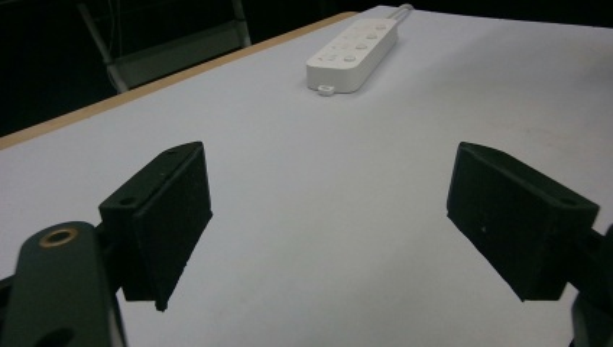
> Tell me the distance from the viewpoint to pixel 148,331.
18.1 cm
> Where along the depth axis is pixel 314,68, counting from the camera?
37.8 cm
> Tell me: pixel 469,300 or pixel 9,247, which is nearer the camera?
pixel 469,300
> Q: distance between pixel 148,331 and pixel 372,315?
12.9 cm
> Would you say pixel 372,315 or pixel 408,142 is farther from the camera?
pixel 408,142
